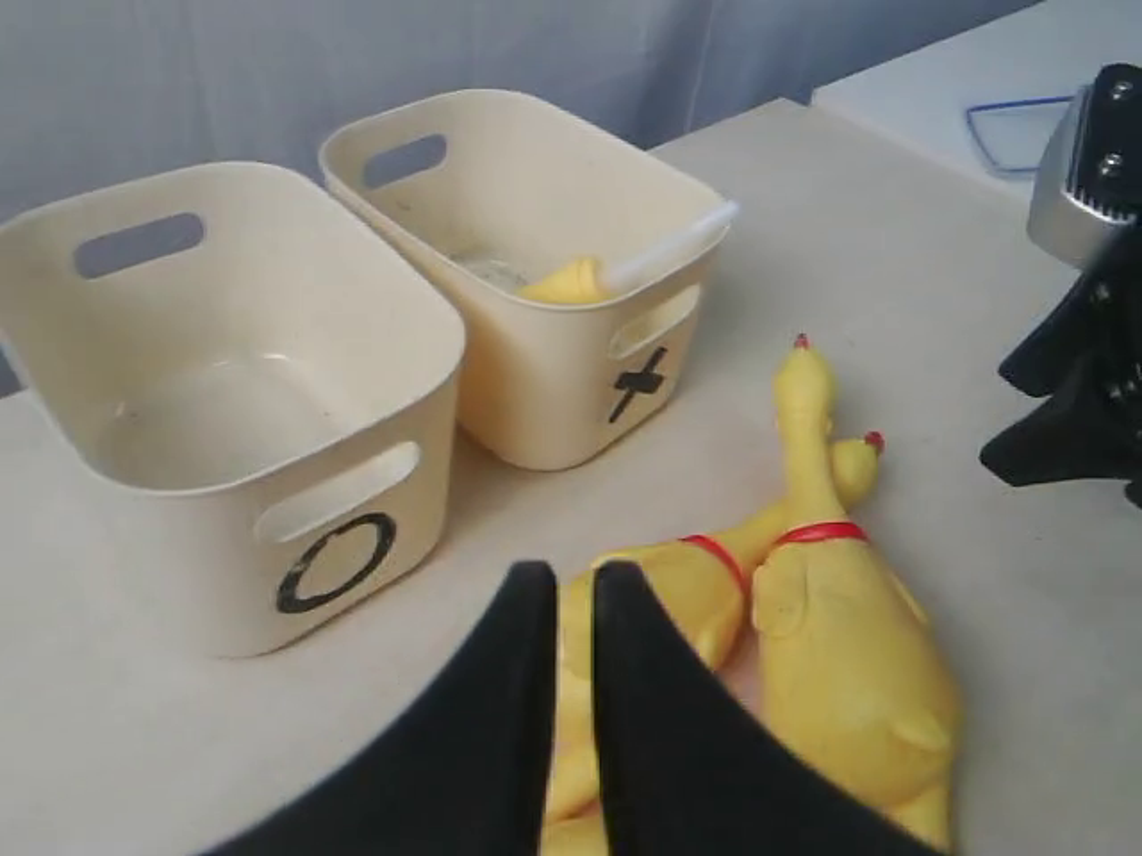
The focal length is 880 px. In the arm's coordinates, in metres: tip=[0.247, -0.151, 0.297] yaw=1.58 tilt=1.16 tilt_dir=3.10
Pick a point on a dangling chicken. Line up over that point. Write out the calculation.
Dangling chicken: at (859, 685)
Going straight down, the gripper lands: below the picture
Error right in the picture ≈ 0.151 m
Error up in the picture ≈ 0.123 m
Picture right, in the arm's axes = (cos(yaw), sin(yaw)) = (cos(1.58), sin(1.58)) = (-0.009, 1.000)
Picture up, in the arm's axes = (-sin(yaw), cos(yaw)) = (-1.000, -0.009)
Move = error right × picture right + error up × picture up = 0.151 × (-0.009, 1.000) + 0.123 × (-1.000, -0.009) = (-0.124, 0.150) m
Target = tip + move = (0.247, -0.151) + (-0.124, 0.150) = (0.123, -0.001) m
Length of the move = √((-0.124)² + 0.150²) = 0.195 m
Lined up to begin with (within 0.02 m)? 0.195 ≥ 0.02, so no
